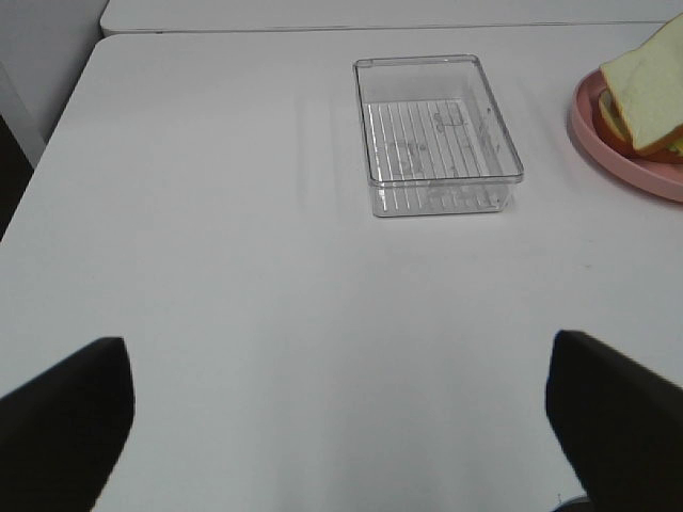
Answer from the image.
The distance between the lens and the spot at (x=507, y=221) is 18.9 inches.
The Euclidean distance from the spot at (x=167, y=182) to the spot at (x=163, y=206) measures 1.2 inches.
Looking through the camera, the spot at (x=560, y=305) is about 16.6 inches away.
The distance between the camera and the spot at (x=167, y=182) comes out to 20.0 inches.
Relative to the camera, the spot at (x=163, y=206) sits at a depth of 19.3 inches.
A straight line from the spot at (x=298, y=141) to the spot at (x=159, y=115) would be 6.2 inches long.
Out of the spot at (x=159, y=115) and the spot at (x=412, y=472), closest to the camera is the spot at (x=412, y=472).
The depth of the spot at (x=298, y=141) is 21.7 inches.
